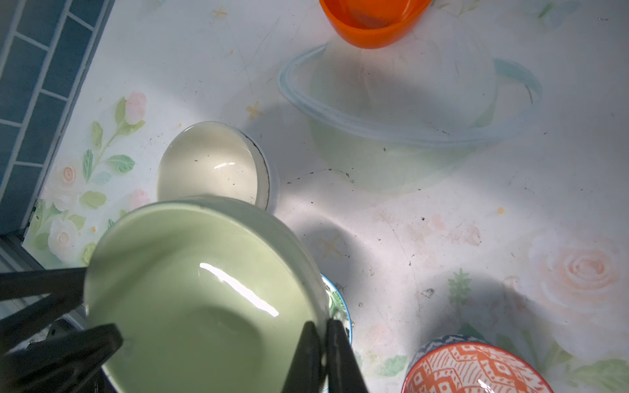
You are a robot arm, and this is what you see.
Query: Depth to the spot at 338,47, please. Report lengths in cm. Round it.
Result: 26 centimetres.
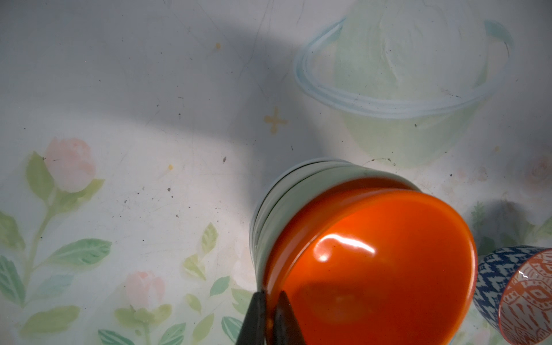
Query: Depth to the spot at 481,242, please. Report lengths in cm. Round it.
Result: 27 centimetres.
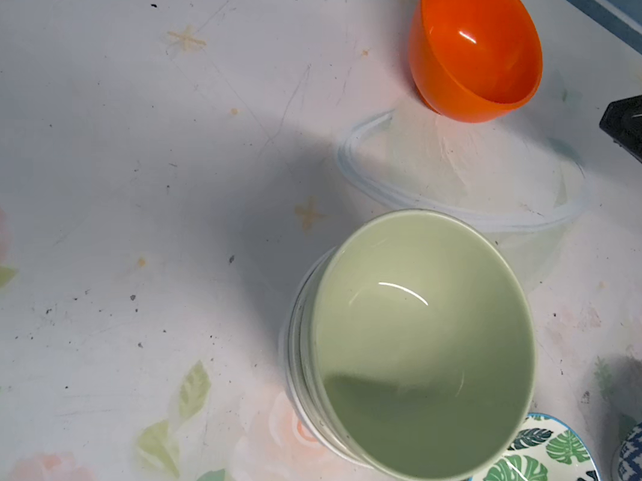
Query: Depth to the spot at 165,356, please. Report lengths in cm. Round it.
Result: 24 centimetres.
